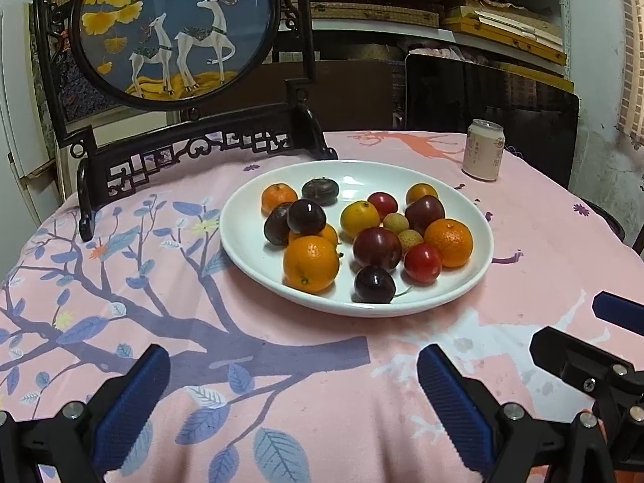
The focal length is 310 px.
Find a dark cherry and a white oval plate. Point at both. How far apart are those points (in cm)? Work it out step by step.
Dark cherry: at (374, 284), depth ≈ 19.9 cm
White oval plate: at (252, 252), depth ≈ 26.7 cm
Gap across the image ≈ 9.1 cm
Depth gap = 26.7 − 19.9 = 6.8 cm
Distance = √(gap across the image² + depth gap²) = √(9.1² + 6.8²) = 11.4 cm
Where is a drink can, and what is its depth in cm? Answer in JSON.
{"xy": [484, 150], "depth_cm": 38.3}
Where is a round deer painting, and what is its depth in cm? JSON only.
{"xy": [175, 16], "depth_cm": 30.1}
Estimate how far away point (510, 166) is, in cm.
45.8
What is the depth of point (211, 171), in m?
0.46
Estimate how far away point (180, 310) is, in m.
0.23
